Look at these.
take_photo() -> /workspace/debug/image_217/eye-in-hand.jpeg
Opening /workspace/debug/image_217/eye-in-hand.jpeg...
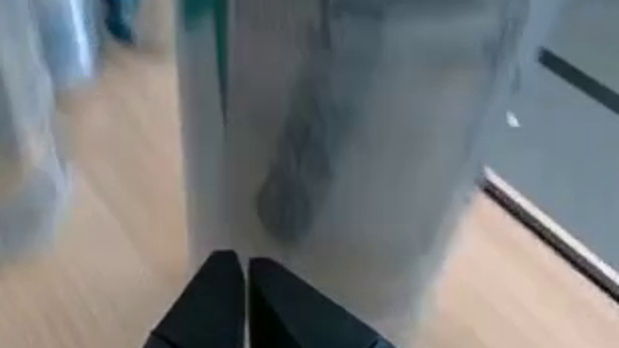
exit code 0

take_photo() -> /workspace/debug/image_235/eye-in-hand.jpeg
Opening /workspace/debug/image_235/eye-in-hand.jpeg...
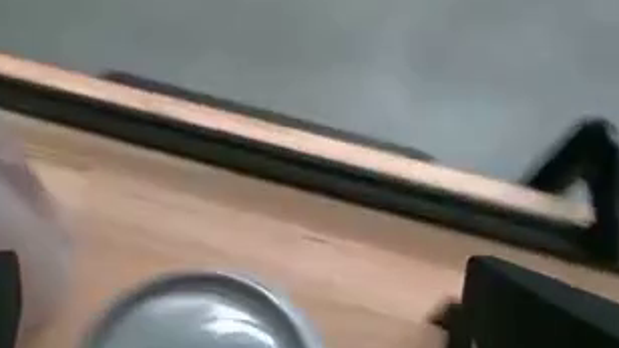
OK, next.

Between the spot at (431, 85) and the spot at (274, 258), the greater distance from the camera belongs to the spot at (431, 85).
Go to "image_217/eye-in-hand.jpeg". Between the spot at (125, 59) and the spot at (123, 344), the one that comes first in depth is the spot at (123, 344).
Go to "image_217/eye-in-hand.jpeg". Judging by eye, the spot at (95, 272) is 7.5 inches from the camera.
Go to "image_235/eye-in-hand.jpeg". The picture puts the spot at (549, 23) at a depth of 63.0 inches.
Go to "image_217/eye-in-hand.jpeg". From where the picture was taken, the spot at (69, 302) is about 7.1 inches away.
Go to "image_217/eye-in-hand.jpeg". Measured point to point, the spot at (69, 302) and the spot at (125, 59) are 4.3 inches apart.
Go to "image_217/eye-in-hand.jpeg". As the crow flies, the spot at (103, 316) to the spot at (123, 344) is 0.4 inches.
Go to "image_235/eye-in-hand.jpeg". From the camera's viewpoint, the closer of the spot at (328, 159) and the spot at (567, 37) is the spot at (328, 159).
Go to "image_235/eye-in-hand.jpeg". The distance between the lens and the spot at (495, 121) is 58.0 inches.
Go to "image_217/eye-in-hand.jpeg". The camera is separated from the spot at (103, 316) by 7.1 inches.
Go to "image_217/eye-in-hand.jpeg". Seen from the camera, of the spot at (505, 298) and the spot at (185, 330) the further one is the spot at (505, 298).
